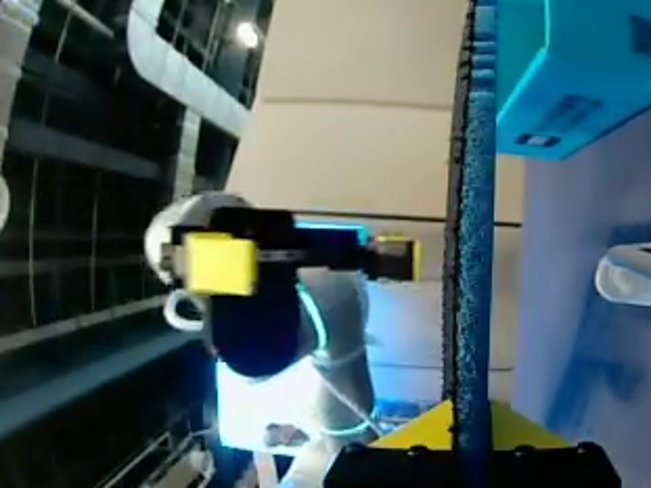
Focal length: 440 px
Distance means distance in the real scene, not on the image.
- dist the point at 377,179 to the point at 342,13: 1.01 meters
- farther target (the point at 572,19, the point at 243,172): the point at 243,172
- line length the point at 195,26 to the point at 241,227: 6.32 meters
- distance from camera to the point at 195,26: 5.53 meters
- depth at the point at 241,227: 0.29 meters
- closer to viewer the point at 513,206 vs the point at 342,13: the point at 513,206
